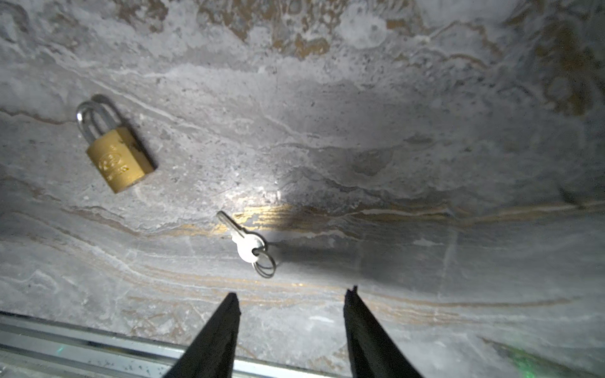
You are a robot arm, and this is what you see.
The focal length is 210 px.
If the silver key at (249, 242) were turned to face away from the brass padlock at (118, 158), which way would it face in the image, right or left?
right
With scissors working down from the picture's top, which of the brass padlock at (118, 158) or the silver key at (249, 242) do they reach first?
the brass padlock
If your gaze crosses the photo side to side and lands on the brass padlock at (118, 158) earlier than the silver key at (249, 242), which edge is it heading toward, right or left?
right
